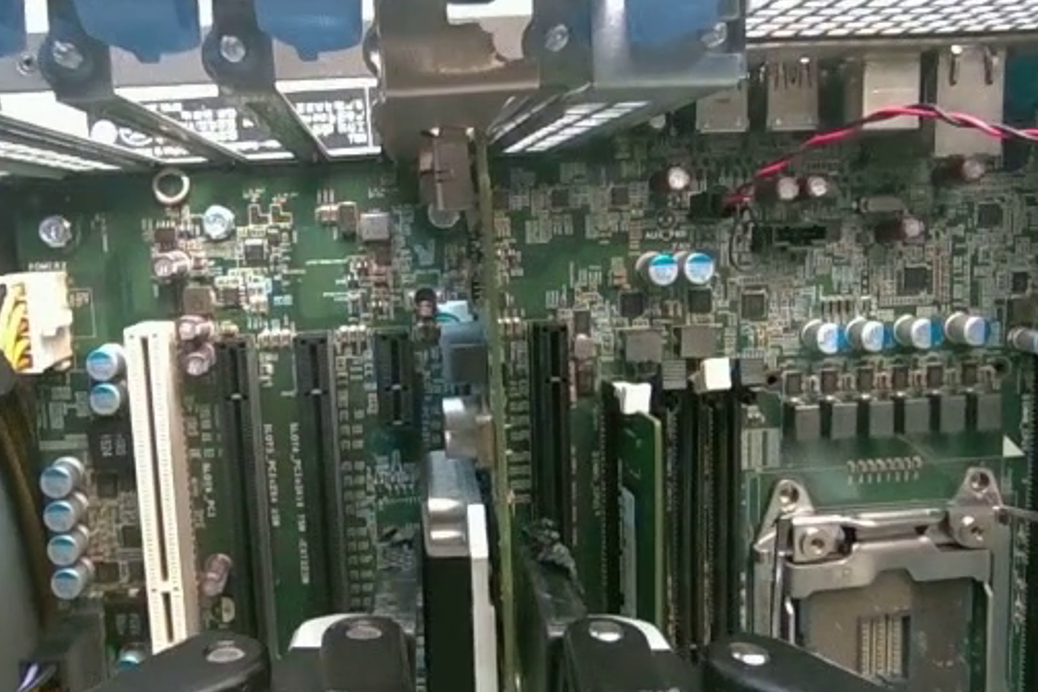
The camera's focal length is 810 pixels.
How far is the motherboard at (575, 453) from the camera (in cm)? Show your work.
Physical size ≈ 27.1 cm
Edges: (46, 506), (1030, 408)
Apparent size = √((1030 − 46)² + (506 − 408)²) = 989 px
Depth = focal length × physical size ÷ apparent size = 810 × 27.1 ÷ 989 = 22.2 cm
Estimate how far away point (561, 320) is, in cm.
21.7
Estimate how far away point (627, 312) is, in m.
0.218
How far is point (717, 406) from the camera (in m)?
0.213
